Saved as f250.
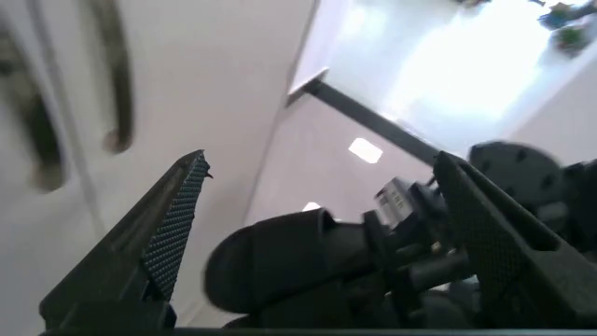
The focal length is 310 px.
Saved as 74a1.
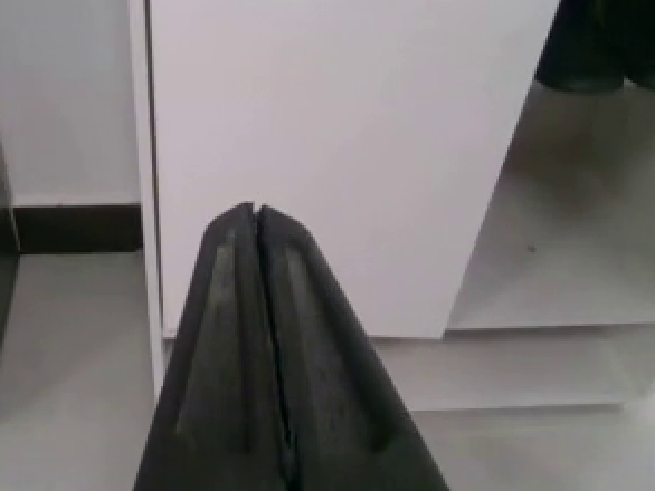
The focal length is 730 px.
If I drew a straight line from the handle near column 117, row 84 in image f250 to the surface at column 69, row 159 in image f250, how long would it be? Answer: Approx. 1.9 inches
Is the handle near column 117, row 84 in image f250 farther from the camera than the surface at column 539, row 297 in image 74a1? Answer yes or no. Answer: No
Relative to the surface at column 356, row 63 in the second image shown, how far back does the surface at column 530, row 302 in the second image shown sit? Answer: Approx. 9.0 inches
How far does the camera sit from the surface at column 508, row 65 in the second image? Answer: Approx. 19.3 inches
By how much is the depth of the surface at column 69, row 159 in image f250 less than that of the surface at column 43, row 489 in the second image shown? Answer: 18.0 inches
